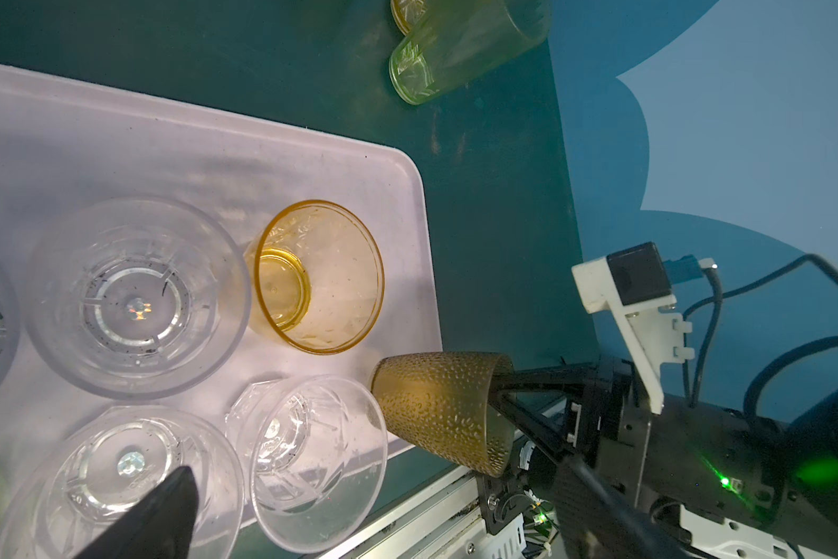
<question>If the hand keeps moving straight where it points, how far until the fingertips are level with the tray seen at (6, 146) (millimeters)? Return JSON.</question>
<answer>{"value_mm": 141}</answer>
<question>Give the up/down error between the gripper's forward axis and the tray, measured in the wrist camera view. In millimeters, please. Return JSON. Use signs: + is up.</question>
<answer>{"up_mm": 60}</answer>
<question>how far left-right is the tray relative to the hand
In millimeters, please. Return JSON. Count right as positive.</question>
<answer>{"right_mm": -195}</answer>
